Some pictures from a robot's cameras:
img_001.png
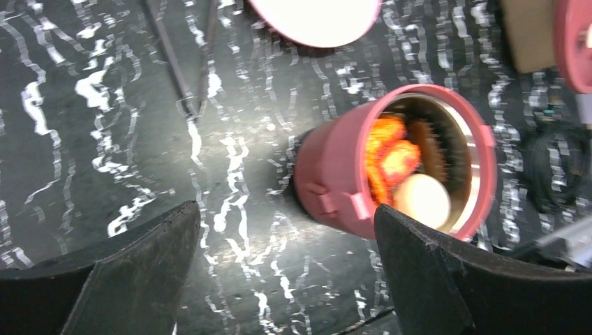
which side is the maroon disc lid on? Right
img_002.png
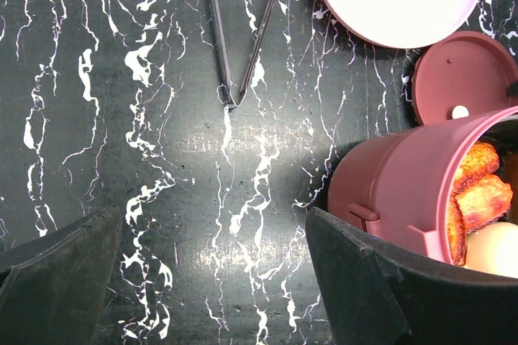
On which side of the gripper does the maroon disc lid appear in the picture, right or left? Right
